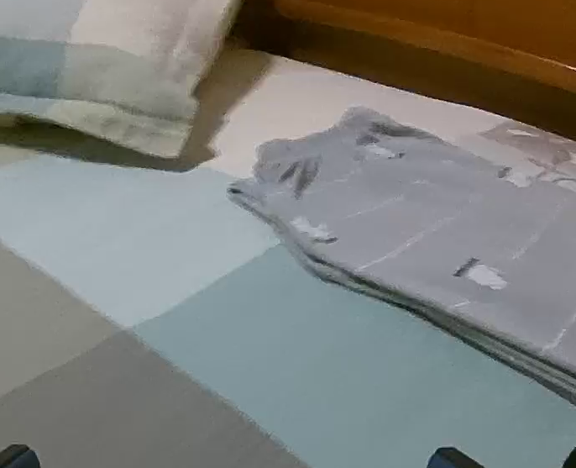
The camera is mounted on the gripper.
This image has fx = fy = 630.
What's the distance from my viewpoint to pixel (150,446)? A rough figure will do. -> approx. 225 millimeters
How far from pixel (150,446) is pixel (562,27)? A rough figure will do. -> approx. 566 millimeters
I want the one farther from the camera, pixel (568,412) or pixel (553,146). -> pixel (553,146)
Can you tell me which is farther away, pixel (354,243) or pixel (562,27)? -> pixel (562,27)
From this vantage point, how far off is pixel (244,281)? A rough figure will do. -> approx. 330 millimeters
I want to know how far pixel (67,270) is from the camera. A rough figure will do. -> approx. 332 millimeters
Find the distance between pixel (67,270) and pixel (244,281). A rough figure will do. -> approx. 100 millimeters
